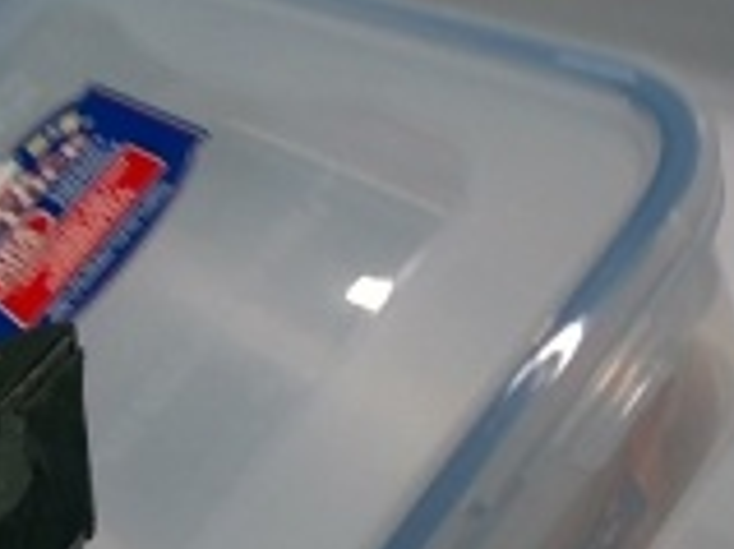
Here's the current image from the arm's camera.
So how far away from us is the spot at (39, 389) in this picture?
about 8.4 centimeters
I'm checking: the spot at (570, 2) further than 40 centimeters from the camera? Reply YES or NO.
NO
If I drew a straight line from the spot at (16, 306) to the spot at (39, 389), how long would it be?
about 9.5 centimeters
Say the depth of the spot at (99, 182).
about 18.2 centimeters
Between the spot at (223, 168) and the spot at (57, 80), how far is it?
about 5.9 centimeters
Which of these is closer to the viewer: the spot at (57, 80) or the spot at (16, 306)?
the spot at (16, 306)
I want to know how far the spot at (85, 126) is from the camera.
about 19.3 centimeters
